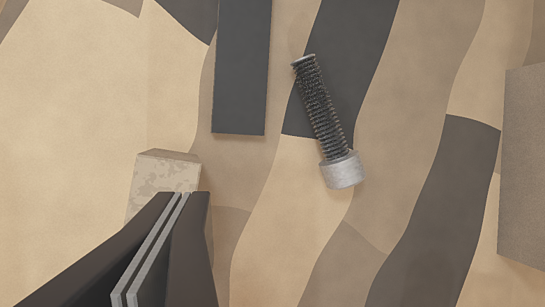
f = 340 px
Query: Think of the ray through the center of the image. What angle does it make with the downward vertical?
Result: 14°.
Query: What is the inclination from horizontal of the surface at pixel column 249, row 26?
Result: 0°.
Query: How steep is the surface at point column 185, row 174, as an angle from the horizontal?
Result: 0°.
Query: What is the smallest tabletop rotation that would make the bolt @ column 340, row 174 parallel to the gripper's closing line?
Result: 69°.
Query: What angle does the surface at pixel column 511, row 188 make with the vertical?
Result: 0°.
